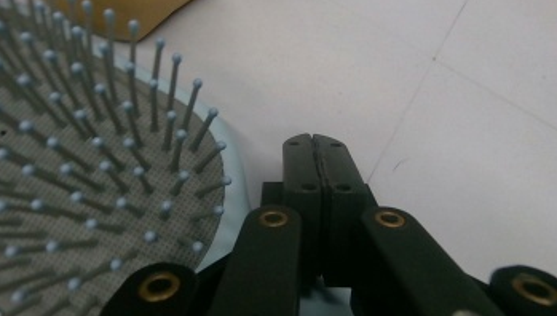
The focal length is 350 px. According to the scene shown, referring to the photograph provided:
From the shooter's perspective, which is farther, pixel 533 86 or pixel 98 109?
pixel 533 86

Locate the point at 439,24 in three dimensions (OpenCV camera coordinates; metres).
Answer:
(0.072, -0.060, 0.154)

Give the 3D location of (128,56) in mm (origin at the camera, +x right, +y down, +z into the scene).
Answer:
(-54, -36, 125)

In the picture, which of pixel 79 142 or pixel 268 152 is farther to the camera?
pixel 268 152

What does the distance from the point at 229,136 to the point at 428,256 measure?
0.073 m

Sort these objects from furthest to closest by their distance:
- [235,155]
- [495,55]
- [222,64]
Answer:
[495,55] → [222,64] → [235,155]

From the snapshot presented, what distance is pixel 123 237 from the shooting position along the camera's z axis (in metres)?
0.083

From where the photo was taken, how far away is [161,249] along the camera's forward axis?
8.3 centimetres

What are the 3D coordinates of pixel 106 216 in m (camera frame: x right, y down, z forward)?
(-0.041, 0.014, 0.084)

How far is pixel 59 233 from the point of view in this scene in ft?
0.265

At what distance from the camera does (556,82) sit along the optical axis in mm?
149

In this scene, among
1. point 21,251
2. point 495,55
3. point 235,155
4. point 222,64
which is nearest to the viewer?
point 21,251

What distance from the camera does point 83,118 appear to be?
8.7 cm

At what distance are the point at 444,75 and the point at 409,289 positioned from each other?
0.377ft

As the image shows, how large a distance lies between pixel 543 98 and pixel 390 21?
73 mm

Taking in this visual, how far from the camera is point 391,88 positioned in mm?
135

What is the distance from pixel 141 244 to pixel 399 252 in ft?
0.191

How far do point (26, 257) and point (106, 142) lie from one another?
0.102 ft

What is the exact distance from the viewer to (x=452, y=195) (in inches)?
4.71

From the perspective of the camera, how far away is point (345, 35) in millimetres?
143

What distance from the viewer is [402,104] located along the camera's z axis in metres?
0.133

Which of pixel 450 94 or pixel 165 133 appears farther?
pixel 450 94

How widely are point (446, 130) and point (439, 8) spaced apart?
6.6 cm
